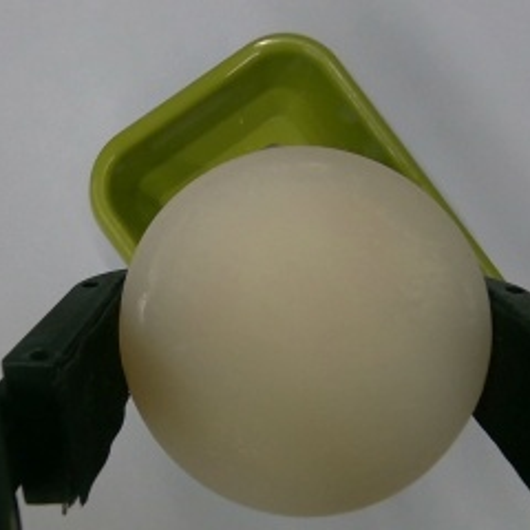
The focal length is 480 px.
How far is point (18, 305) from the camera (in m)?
0.183
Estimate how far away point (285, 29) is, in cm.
18.7
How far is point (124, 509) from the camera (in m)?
0.178
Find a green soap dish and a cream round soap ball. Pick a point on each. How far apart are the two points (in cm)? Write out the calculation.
Green soap dish: at (277, 98), depth ≈ 17.3 cm
Cream round soap ball: at (308, 319), depth ≈ 7.6 cm
Difference in the image plane ≈ 6.9 cm
Depth difference = 17.3 - 7.6 = 9.7 cm
Straight-line distance = sqrt(difference in the image plane^2 + depth difference^2) = sqrt(6.9^2 + 9.7^2) = 11.9 cm
